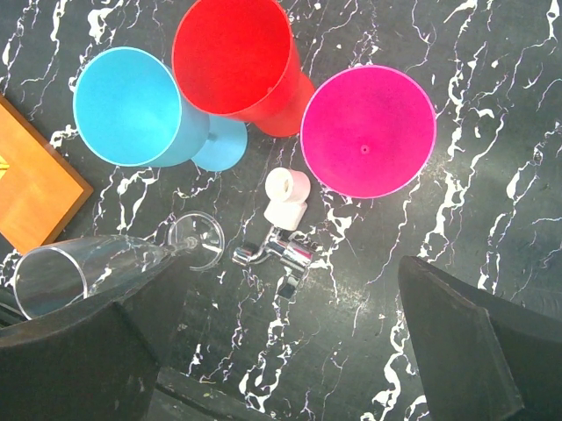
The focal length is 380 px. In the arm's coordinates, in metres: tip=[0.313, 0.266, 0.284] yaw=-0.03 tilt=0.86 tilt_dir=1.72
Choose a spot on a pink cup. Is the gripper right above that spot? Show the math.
Pink cup: at (368, 132)
Where the gripper would land: (342, 225)
Offset right in the image ≈ 0.027 m
Offset up in the image ≈ 0.085 m
Image right, in the arm's axes = (cos(yaw), sin(yaw)) = (cos(-0.03), sin(-0.03)) = (1.000, -0.030)
Image up, in the arm's axes = (-sin(yaw), cos(yaw)) = (0.030, 1.000)
Move = offset right * image right + offset up * image up = 0.027 * (1.000, -0.030) + 0.085 * (0.030, 1.000) = (0.030, 0.084) m
New position = tip + move = (0.313, 0.266) + (0.030, 0.084) = (0.343, 0.350) m
Distance to move = sqrt(0.030^2 + 0.084^2) = 0.089 m
Lined up (within 0.02 m)? 0.089 >= 0.02, so no
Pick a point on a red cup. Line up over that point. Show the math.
Red cup: at (232, 53)
Where the gripper would land: (342, 225)
Offset right in the image ≈ -0.077 m
Offset up in the image ≈ 0.142 m
Image right, in the arm's axes = (cos(yaw), sin(yaw)) = (cos(-0.03), sin(-0.03)) = (1.000, -0.030)
Image up, in the arm's axes = (-sin(yaw), cos(yaw)) = (0.030, 1.000)
Move = offset right * image right + offset up * image up = -0.077 * (1.000, -0.030) + 0.142 * (0.030, 1.000) = (-0.073, 0.144) m
New position = tip + move = (0.313, 0.266) + (-0.073, 0.144) = (0.240, 0.410) m
Distance to move = sqrt((-0.073)^2 + 0.144^2) = 0.161 m
Lined up already (within 0.02 m)? 0.161 >= 0.02, so no
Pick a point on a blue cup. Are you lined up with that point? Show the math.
Blue cup: at (128, 107)
Where the gripper would land: (342, 225)
Offset right in the image ≈ -0.164 m
Offset up in the image ≈ 0.102 m
Image right, in the arm's axes = (cos(yaw), sin(yaw)) = (cos(-0.03), sin(-0.03)) = (1.000, -0.030)
Image up, in the arm's axes = (-sin(yaw), cos(yaw)) = (0.030, 1.000)
Move = offset right * image right + offset up * image up = -0.164 * (1.000, -0.030) + 0.102 * (0.030, 1.000) = (-0.161, 0.107) m
New position = tip + move = (0.313, 0.266) + (-0.161, 0.107) = (0.152, 0.373) m
Distance to move = sqrt((-0.161)^2 + 0.107^2) = 0.193 m
Lined up (within 0.02 m)? 0.193 >= 0.02, so no
